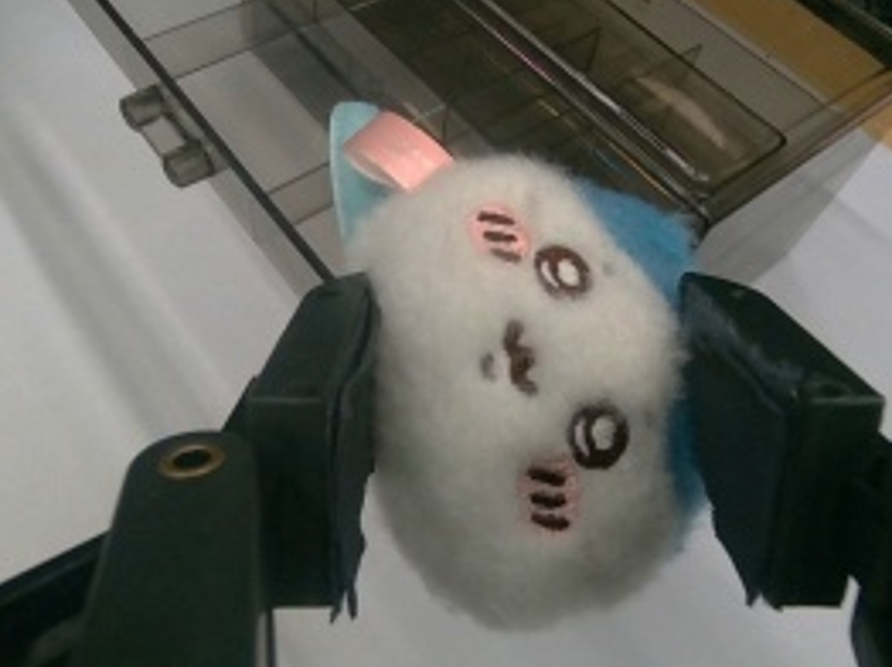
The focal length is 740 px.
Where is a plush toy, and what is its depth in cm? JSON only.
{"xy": [539, 488], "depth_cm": 8.4}
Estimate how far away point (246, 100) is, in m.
0.332
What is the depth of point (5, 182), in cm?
28.5
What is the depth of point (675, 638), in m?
0.224
